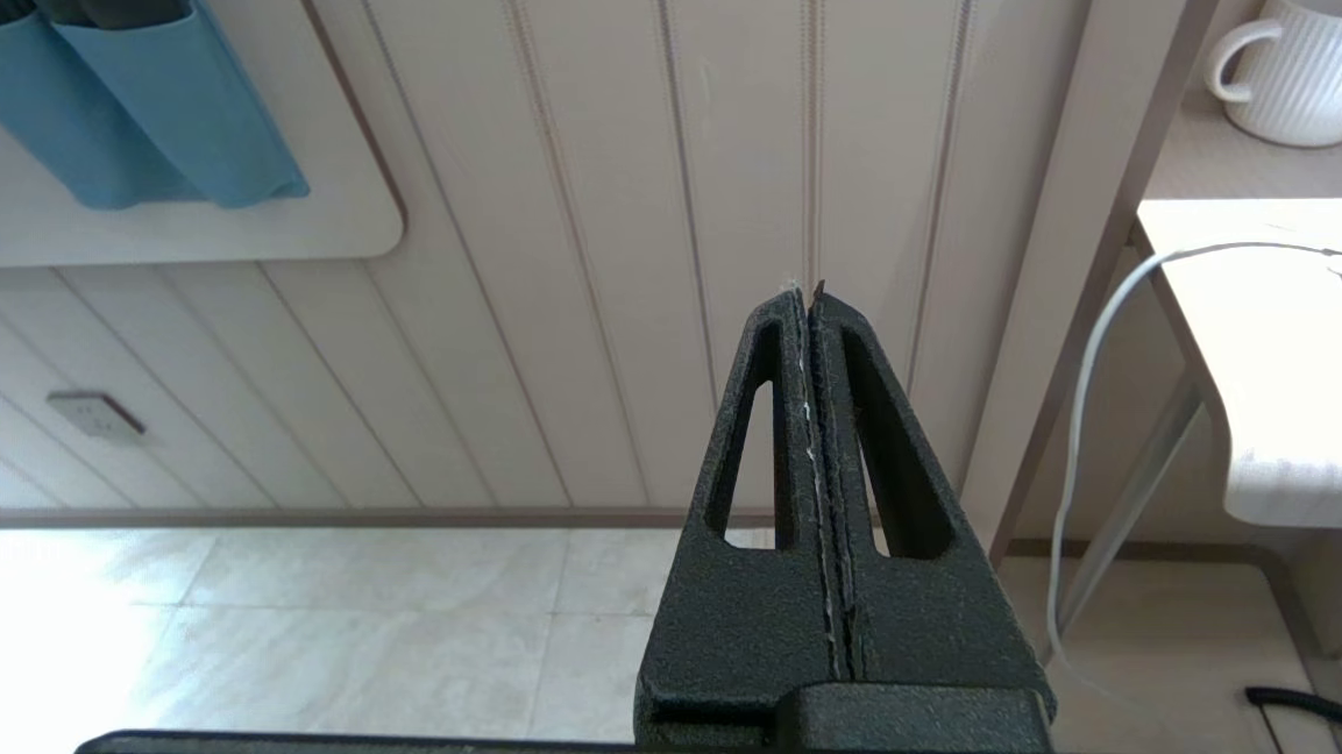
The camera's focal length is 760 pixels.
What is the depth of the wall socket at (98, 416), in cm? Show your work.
Physical size: about 10.5 cm
Opposite edges: (67, 391), (133, 444)
Apparent size = sqrt((133 - 67)^2 + (444 - 391)^2) = 85 px
Depth = focal length * physical size / apparent size = 760 * 10.5 / 85 = 93.9 cm
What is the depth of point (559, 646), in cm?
101.0
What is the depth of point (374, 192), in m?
0.706
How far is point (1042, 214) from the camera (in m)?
0.677
